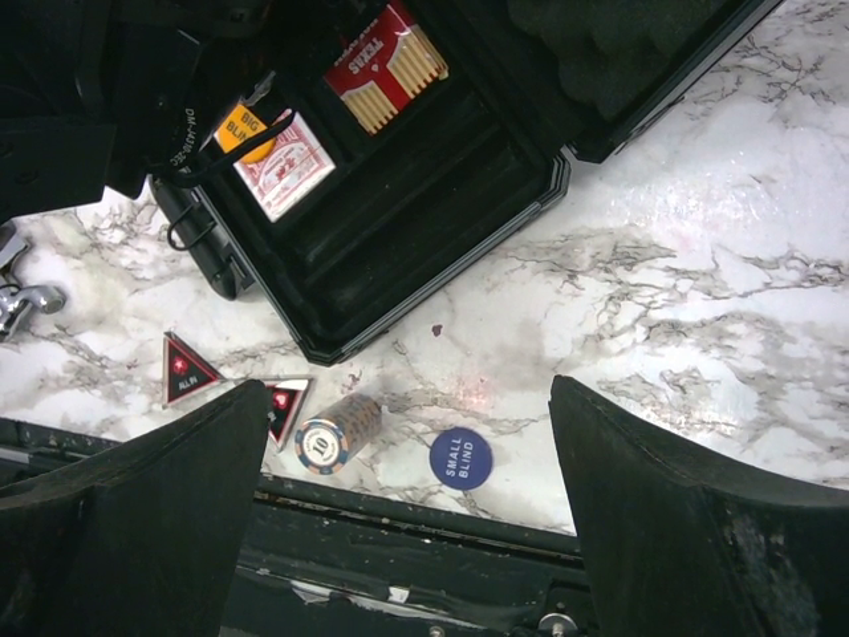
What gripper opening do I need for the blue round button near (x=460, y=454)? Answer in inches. 1.9 in
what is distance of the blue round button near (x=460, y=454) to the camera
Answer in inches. About 15.5 in from the camera.
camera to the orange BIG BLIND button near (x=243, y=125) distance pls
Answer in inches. The camera is 15.1 in from the orange BIG BLIND button near (x=243, y=125).
